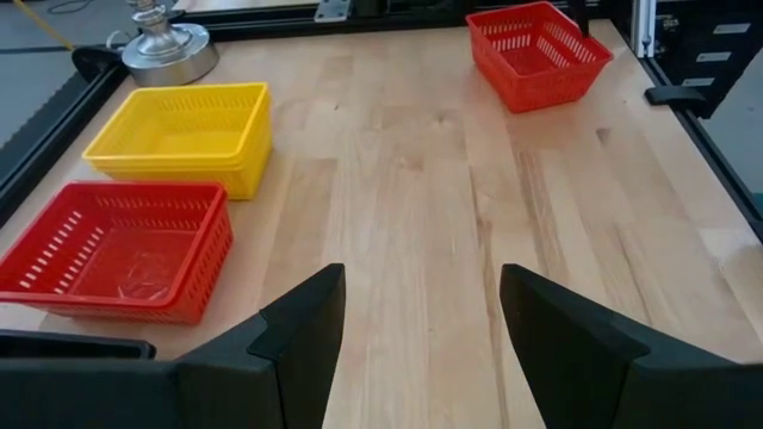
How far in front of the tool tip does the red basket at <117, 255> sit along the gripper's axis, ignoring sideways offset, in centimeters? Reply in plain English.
Along the gripper's pointing direction, the red basket at <117, 255> lies ahead of the fingertips by 22.0 cm.
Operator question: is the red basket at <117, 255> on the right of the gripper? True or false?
False
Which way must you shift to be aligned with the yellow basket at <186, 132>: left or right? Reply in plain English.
In this image, the yellow basket at <186, 132> sits on the gripper's left.
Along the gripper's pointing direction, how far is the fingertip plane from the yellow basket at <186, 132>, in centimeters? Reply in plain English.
Counting only the direction the gripper points, the yellow basket at <186, 132> is ahead of the jaw tips by 34.9 cm.
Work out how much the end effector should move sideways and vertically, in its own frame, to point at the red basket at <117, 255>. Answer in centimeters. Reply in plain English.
The sideways and vertical offset from the gripper's axis to the red basket at <117, 255> is 25.5 cm to the left and 9.6 cm down.
